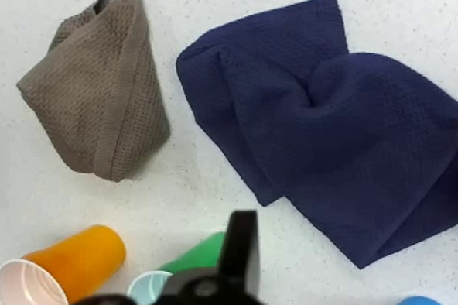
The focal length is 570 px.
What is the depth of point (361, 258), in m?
0.535
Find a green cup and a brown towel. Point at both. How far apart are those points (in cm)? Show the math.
Green cup: at (146, 287), depth ≈ 53.1 cm
Brown towel: at (91, 94), depth ≈ 55.2 cm
Offset in the image plane ≈ 19.3 cm
Depth offset = 55.2 - 53.1 = 2.1 cm
Total distance = √(offset in the image plane² + depth offset²) = √(19.3² + 2.1²) = 19.4 cm
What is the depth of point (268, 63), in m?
0.508
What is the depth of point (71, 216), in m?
0.672
